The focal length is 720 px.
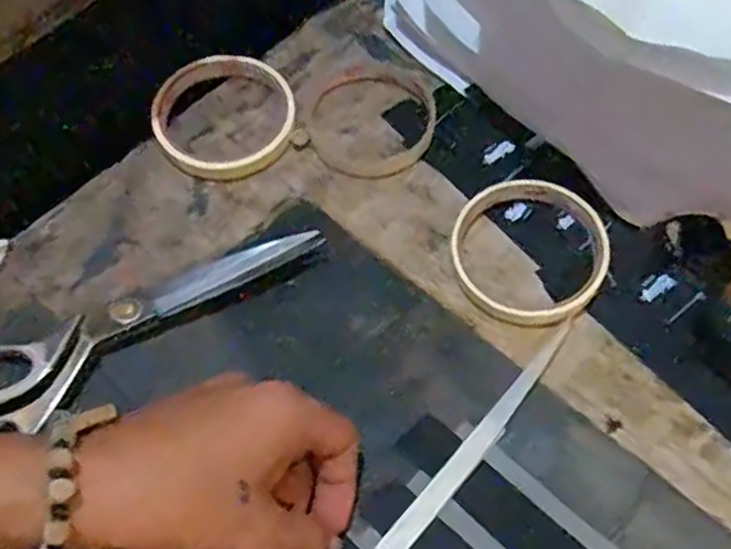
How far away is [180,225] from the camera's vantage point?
42.5cm

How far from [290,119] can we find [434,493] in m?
0.24

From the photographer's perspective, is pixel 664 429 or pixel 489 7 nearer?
pixel 664 429

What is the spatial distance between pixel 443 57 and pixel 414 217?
0.393 feet

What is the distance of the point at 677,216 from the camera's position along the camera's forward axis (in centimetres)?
40.1

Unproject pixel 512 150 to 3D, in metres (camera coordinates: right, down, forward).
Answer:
(0.091, -0.077, 0.444)

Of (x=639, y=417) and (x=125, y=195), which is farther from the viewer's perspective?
(x=125, y=195)

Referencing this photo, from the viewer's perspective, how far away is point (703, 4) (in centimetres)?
32.4

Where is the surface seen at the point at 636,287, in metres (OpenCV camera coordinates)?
(0.150, 0.007, 0.396)

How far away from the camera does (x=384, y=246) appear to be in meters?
0.42

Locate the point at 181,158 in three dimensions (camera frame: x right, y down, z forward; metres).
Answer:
(-0.110, -0.069, 0.428)

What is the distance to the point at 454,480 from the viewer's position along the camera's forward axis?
0.35 meters

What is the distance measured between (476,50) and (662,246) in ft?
0.55

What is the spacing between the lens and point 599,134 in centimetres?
41.2

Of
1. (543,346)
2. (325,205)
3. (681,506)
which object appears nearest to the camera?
(681,506)

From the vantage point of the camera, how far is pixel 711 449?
354 millimetres

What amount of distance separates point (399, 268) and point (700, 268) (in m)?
0.17

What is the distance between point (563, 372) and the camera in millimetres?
373

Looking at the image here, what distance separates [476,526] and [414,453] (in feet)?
0.15

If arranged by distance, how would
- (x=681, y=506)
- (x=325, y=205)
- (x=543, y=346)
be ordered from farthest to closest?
(x=325, y=205) → (x=543, y=346) → (x=681, y=506)

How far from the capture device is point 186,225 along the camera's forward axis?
425mm

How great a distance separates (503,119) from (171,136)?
210 millimetres
